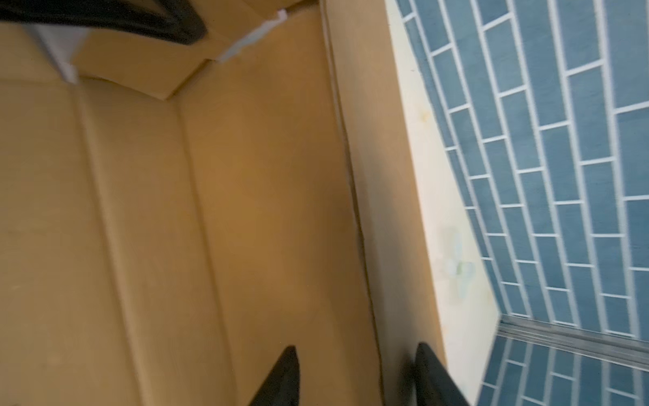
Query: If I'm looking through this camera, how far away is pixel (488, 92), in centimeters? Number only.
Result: 40.2
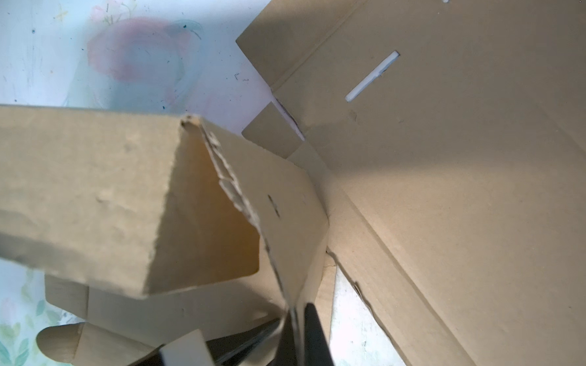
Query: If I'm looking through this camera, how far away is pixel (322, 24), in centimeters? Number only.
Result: 21.0
